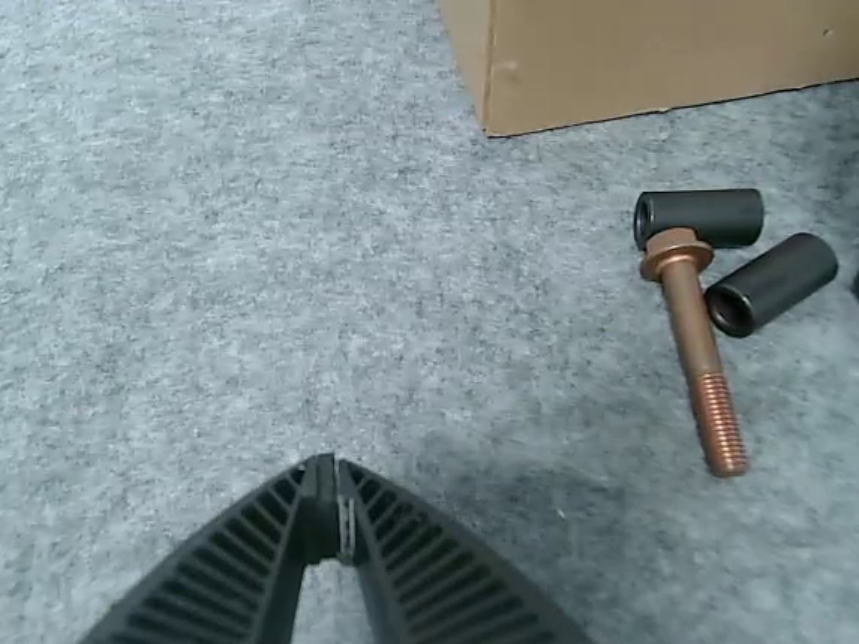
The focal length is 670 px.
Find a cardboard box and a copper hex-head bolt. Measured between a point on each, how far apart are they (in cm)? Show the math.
Cardboard box: pixel (544, 63), depth: about 22.8 cm
Copper hex-head bolt: pixel (673, 261), depth: about 20.4 cm
Difference in the image plane: about 7.7 cm
Depth difference = 22.8 - 20.4 = 2.4 cm
Straight-line distance = sqrt(difference in the image plane^2 + depth difference^2) = sqrt(7.7^2 + 2.4^2) = 8.1 cm
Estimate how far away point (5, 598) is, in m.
0.181
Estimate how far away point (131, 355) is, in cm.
21.7
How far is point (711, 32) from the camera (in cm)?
22.6
